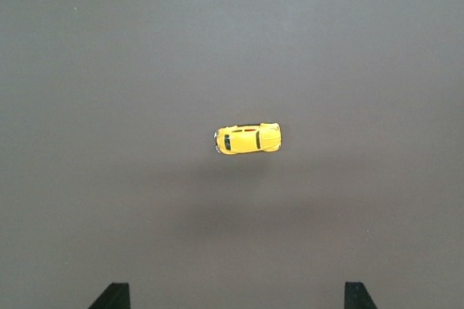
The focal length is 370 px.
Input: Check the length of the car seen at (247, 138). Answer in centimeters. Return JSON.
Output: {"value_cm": 10.8}
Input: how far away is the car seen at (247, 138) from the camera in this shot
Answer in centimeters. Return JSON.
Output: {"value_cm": 58.4}
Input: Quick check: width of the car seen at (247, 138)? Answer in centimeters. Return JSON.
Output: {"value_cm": 4.5}
